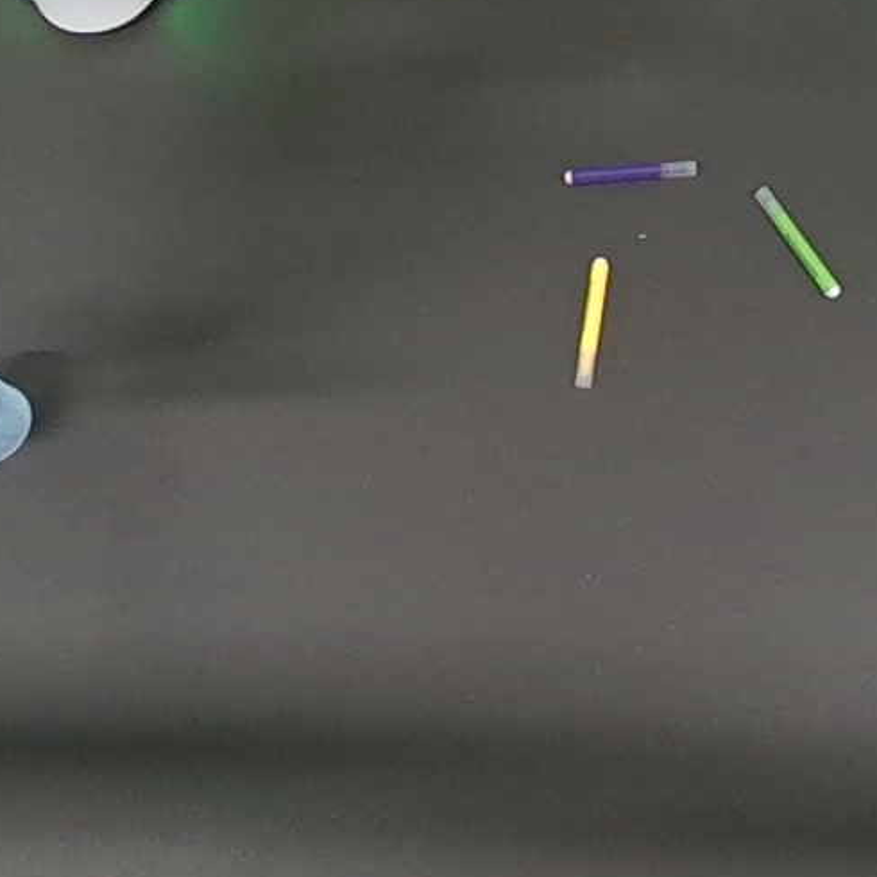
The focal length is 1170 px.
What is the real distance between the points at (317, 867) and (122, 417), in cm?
44.6
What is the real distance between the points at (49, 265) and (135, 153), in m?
0.146
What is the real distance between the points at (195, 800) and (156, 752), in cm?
5.4
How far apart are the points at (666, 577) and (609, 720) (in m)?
0.133
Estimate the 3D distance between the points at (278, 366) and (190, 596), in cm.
22.9
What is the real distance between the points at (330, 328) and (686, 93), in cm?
43.7
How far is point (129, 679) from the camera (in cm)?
102.1
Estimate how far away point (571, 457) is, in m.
1.081
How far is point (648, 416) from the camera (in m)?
1.091
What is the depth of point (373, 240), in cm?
116.8
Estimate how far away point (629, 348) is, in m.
1.115
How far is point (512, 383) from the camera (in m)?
1.109
